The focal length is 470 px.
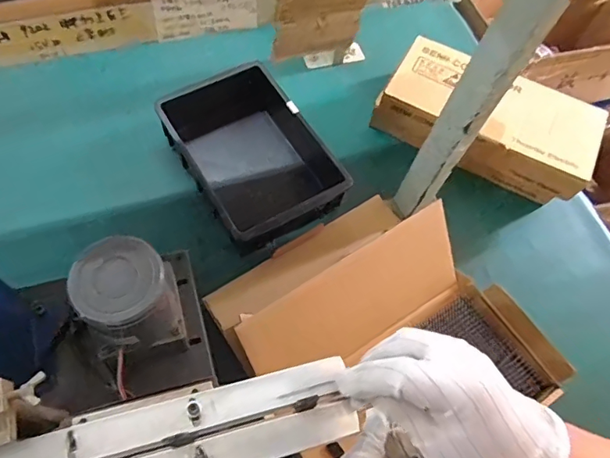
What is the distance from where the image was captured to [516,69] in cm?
50.5

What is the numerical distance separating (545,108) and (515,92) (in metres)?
0.05

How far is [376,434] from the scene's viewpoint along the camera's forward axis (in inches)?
14.96

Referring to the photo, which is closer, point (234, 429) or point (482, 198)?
point (234, 429)

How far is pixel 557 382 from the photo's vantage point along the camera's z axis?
2.134 ft

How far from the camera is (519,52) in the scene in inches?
19.25

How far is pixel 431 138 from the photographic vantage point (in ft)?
2.15

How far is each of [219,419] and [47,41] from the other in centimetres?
31.4

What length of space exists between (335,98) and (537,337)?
0.56m

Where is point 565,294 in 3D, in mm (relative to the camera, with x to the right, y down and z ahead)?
(403, 102, 771)

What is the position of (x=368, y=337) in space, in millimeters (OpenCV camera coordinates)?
(91, 158, 699)

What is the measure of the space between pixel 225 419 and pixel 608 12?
1.80m

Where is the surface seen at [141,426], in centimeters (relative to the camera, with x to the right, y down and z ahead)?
(-11.3, 13.7, 31.9)

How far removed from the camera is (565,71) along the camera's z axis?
1232 mm

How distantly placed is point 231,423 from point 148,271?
13.5cm

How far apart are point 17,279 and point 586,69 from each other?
141.1cm

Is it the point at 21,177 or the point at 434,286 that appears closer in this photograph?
the point at 434,286

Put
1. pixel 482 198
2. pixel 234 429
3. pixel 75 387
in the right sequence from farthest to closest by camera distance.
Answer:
pixel 482 198, pixel 75 387, pixel 234 429

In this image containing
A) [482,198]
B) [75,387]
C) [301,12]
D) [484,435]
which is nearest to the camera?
[484,435]

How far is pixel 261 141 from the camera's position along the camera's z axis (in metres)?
0.84

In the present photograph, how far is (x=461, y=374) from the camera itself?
0.30 metres

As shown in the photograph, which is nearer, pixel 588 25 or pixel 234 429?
pixel 234 429

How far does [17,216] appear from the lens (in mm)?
832
